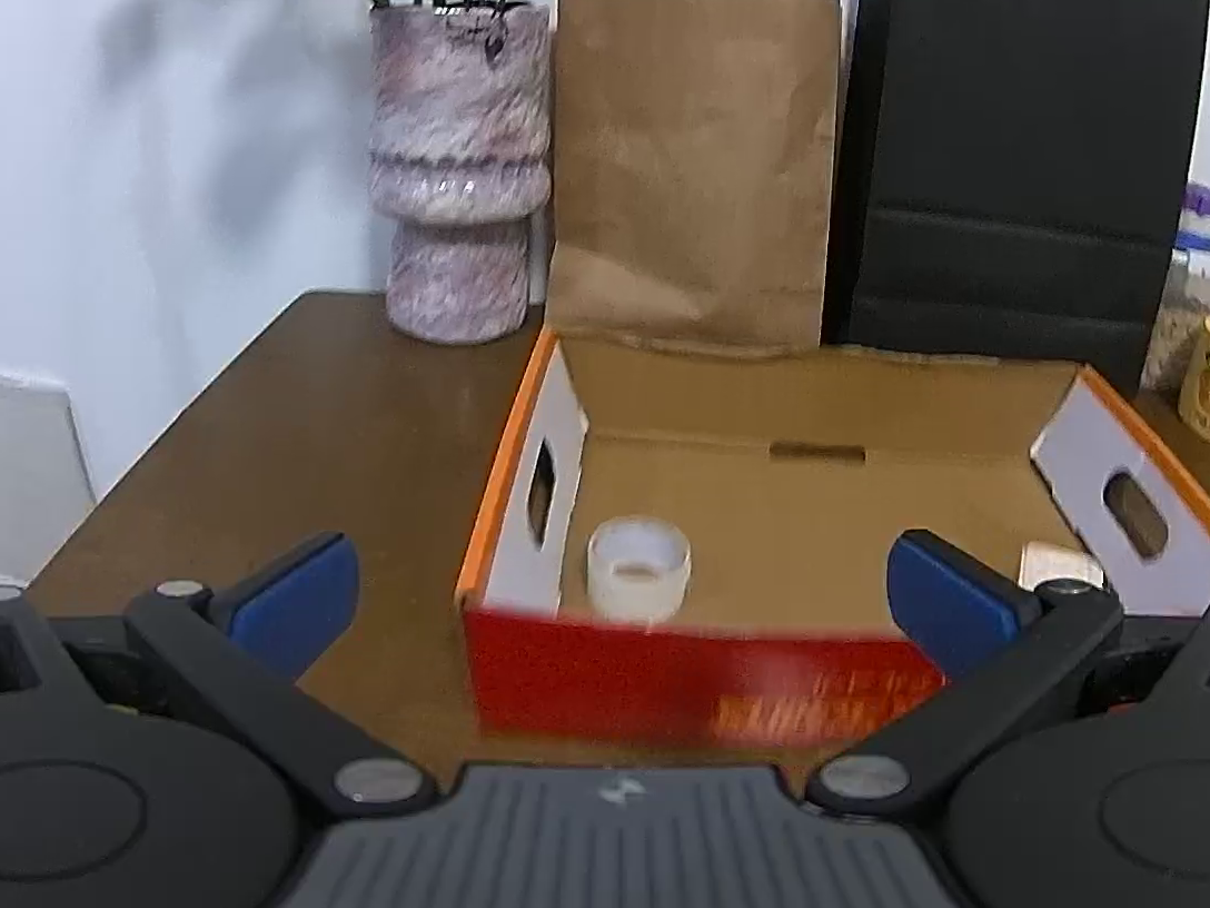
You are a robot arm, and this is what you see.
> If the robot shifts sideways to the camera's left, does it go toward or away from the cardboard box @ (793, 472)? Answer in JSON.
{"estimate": "away from"}
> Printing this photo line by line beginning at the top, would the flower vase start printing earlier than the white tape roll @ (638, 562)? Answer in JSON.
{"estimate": "yes"}
